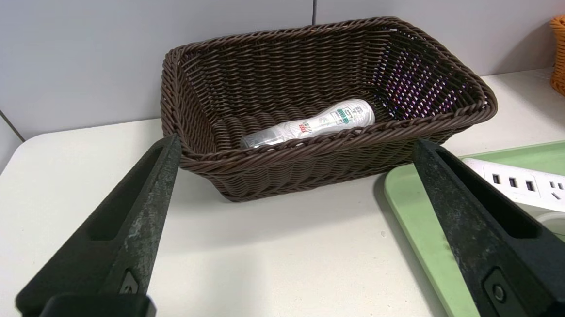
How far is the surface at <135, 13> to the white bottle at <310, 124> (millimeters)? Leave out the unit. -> 226
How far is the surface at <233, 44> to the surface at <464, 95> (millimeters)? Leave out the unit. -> 251
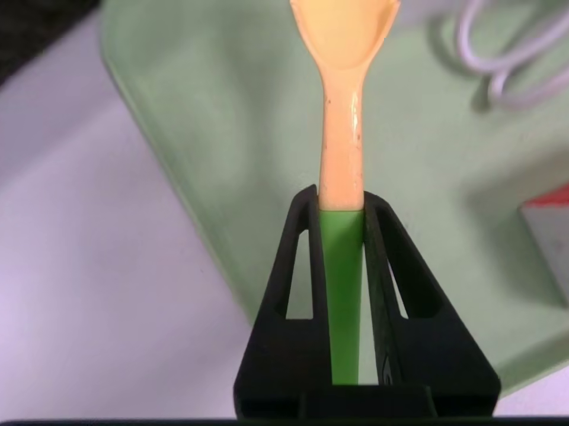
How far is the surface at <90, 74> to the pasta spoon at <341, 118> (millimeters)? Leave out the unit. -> 166
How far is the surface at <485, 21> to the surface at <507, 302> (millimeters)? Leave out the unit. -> 135
